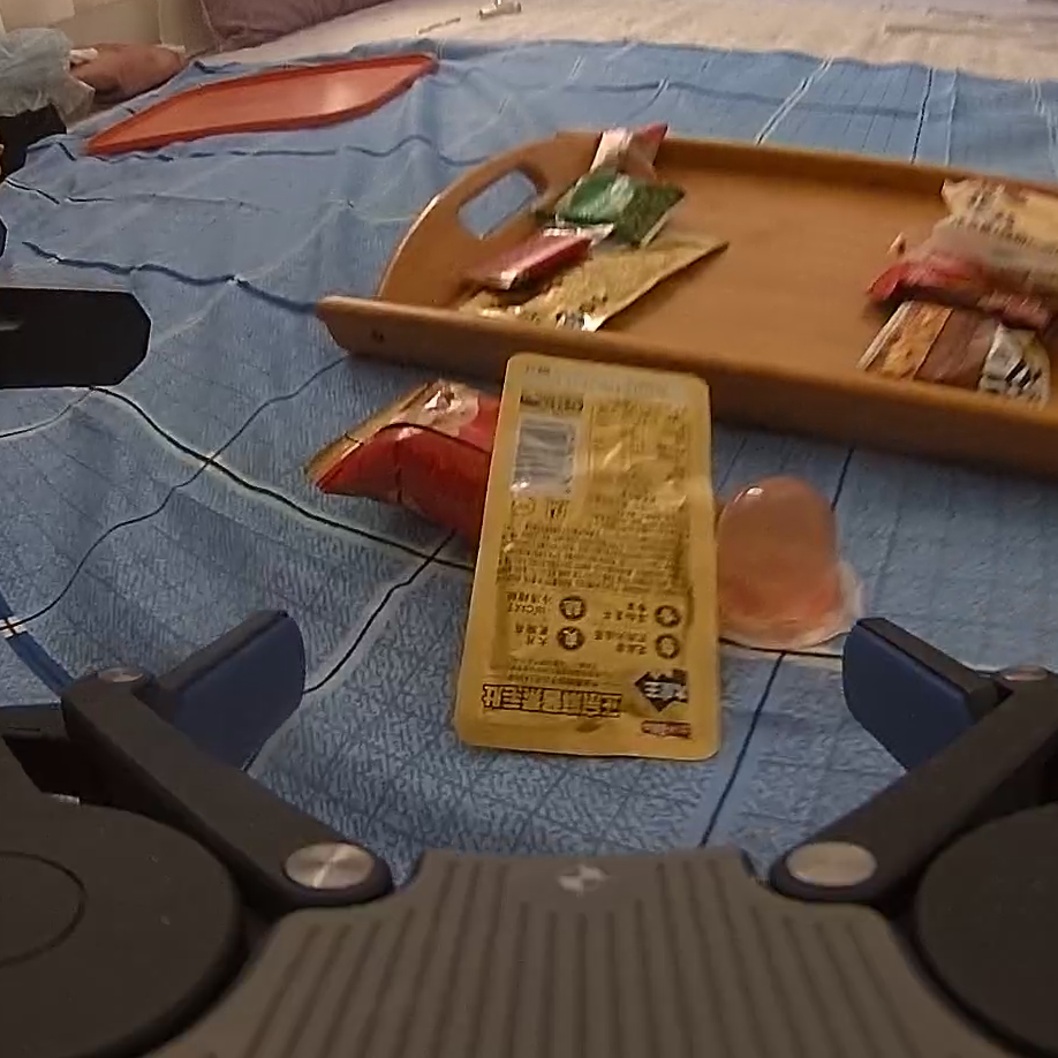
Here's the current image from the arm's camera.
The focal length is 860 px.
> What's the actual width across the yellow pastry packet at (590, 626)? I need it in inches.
2.5
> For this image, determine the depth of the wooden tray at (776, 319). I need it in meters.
0.350
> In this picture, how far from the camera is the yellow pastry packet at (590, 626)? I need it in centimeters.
21.1
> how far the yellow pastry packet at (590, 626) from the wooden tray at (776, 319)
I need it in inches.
7.2
